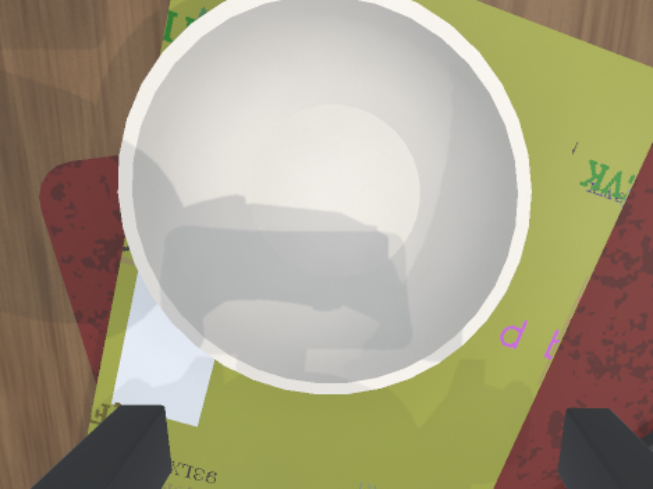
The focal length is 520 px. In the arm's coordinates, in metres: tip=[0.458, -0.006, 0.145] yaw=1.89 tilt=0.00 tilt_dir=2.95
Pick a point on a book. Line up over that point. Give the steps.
Book: pixel (429, 435)
Going straight down, the gripper lands at: (367, 332)
Error right in the image ~ 0.021 m
Error up in the image ~ -0.043 m
Image right, in the arm's axes = (cos(yaw), sin(yaw)) = (cos(1.89), sin(1.89)) = (-0.314, 0.949)
Image up, in the arm's axes = (-sin(yaw), cos(yaw)) = (-0.949, -0.314)
Move = error right * image right + error up * image up = 0.021 * (-0.314, 0.949) + (-0.043) * (-0.949, -0.314) = (0.034, 0.033) m
Target = tip + move = (0.458, -0.006) + (0.034, 0.033) = (0.492, 0.027) m
Distance to move = sqrt(0.034**2 + 0.033**2) = 0.047 m
Lined up before moving (within 0.02 m)? 0.047 >= 0.02, so no
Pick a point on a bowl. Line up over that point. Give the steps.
Bowl: pixel (325, 185)
Going straight down, the gripper lands at: (367, 332)
Error right in the image ~ -0.011 m
Error up in the image ~ 0.036 m
Image right, in the arm's axes = (cos(yaw), sin(yaw)) = (cos(1.89), sin(1.89)) = (-0.314, 0.949)
Image up, in the arm's axes = (-sin(yaw), cos(yaw)) = (-0.949, -0.314)
Move = error right * image right + error up * image up = -0.011 * (-0.314, 0.949) + 0.036 * (-0.949, -0.314) = (-0.031, -0.022) m
Target = tip + move = (0.458, -0.006) + (-0.031, -0.022) = (0.427, -0.028) m
Distance to move = sqrt((-0.031)**2 + (-0.022)**2) = 0.038 m
Lined up before moving (within 0.02 m)? 0.038 >= 0.02, so no
